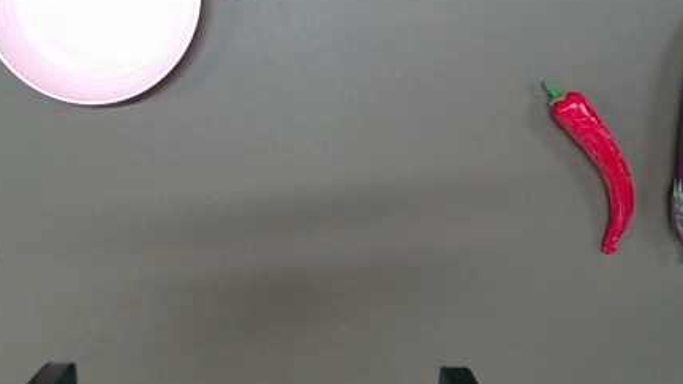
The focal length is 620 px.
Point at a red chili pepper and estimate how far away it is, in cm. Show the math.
Position in the image: (573, 112)
Endpoints: (572, 93), (624, 232)
Size in the image = √((624 - 572)² + (232 - 93)²) = 148 px
Actual size ≈ 14.0 cm
Depth = focal length · actual size / size in the image = 620 · 14.0 / 148 = 58.6 cm
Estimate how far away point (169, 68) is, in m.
0.537
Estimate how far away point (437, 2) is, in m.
0.550
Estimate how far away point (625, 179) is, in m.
0.553
